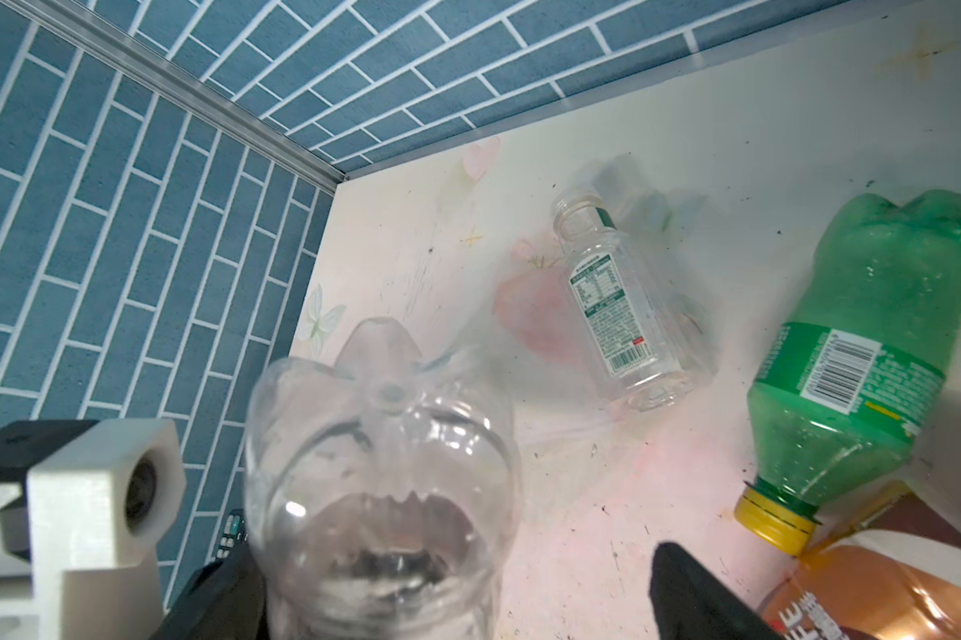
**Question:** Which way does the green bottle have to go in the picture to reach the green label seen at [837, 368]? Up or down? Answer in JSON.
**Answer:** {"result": "down"}

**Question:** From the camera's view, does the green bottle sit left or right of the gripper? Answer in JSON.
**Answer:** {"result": "right"}

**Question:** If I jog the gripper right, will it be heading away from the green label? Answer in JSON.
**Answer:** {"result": false}

